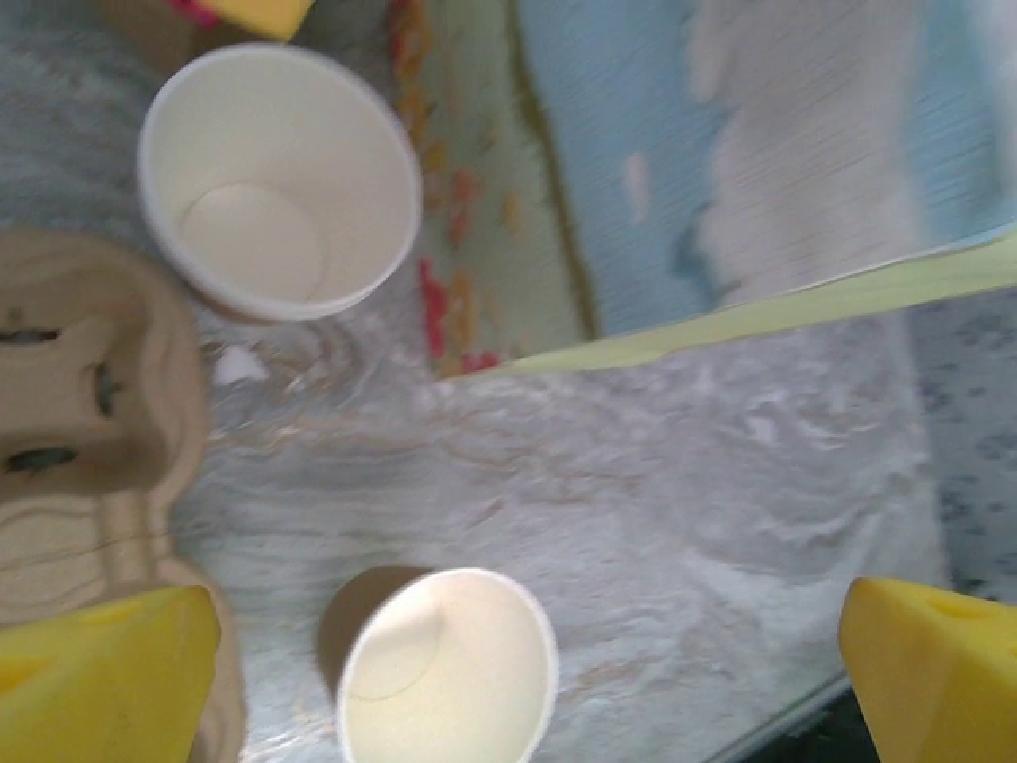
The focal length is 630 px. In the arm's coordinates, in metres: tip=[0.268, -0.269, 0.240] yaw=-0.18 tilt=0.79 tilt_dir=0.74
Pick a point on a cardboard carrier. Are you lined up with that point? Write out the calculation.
Cardboard carrier: at (80, 429)
Spot straight below the gripper: (267, 522)
Gap right in the picture ≈ -0.074 m
Gap up in the picture ≈ 0.038 m
Picture right, in the arm's axes = (cos(yaw), sin(yaw)) = (cos(-0.18), sin(-0.18)) = (0.984, -0.179)
Picture up, in the arm's axes = (-sin(yaw), cos(yaw)) = (0.179, 0.984)
Move = gap right × picture right + gap up × picture up = -0.074 × (0.984, -0.179) + 0.038 × (0.179, 0.984) = (-0.066, 0.051) m
Target = tip + move = (0.268, -0.269) + (-0.066, 0.051) = (0.202, -0.218) m
Distance to move = √((-0.066)² + 0.051²) = 0.083 m
Lined up (within 0.02 m)? 0.083 ≥ 0.02, so no
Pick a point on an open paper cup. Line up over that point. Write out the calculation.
Open paper cup: at (445, 676)
Spot straight below the gripper: (267, 522)
Gap right in the picture ≈ 0.081 m
Gap up in the picture ≈ -0.074 m
Picture right, in the arm's axes = (cos(yaw), sin(yaw)) = (cos(-0.18), sin(-0.18)) = (0.984, -0.179)
Picture up, in the arm's axes = (-sin(yaw), cos(yaw)) = (0.179, 0.984)
Move = gap right × picture right + gap up × picture up = 0.081 × (0.984, -0.179) + (-0.074) × (0.179, 0.984) = (0.066, -0.087) m
Target = tip + move = (0.268, -0.269) + (0.066, -0.087) = (0.334, -0.356) m
Distance to move = √(0.066² + (-0.087)²) = 0.109 m
Lined up before moving (within 0.02 m)? 0.109 ≥ 0.02, so no
